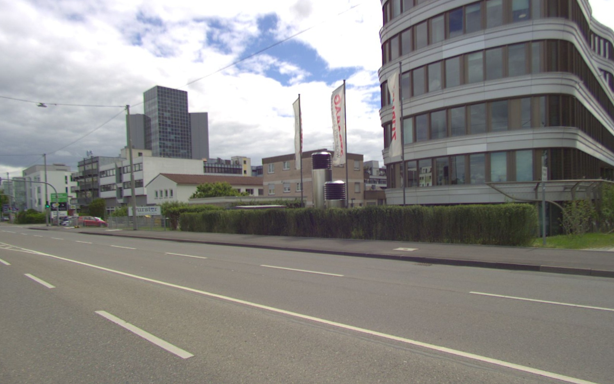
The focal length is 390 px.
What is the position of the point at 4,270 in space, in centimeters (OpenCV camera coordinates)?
(-864, 219, 1127)

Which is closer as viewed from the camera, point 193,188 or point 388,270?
point 388,270

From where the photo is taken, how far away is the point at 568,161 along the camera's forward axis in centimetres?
2625

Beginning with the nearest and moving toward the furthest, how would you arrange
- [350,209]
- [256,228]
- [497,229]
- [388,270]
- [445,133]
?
[388,270]
[497,229]
[350,209]
[256,228]
[445,133]

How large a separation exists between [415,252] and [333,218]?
6.63m

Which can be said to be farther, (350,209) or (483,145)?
(483,145)

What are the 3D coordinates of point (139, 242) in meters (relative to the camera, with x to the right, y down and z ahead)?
(-9.74, 2.85, 22.80)

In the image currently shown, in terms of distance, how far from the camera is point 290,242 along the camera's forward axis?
1714 cm

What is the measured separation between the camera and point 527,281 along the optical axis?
7.64m

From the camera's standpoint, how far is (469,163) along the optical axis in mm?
28234

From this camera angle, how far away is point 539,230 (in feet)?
41.0

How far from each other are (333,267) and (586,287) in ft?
18.3

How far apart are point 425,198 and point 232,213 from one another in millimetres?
15206

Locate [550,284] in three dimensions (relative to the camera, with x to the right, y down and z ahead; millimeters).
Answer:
(4768, 1756, 7438)

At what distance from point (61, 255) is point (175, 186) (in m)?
49.2

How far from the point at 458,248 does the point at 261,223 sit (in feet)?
40.4

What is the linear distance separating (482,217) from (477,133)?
15691 millimetres

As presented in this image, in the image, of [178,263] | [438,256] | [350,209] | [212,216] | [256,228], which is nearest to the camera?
[438,256]

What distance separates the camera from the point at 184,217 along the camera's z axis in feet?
94.6

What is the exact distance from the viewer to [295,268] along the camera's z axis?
34.1 ft

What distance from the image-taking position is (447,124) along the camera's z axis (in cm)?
2894

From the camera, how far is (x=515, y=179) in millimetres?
26645

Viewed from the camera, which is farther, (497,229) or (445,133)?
(445,133)
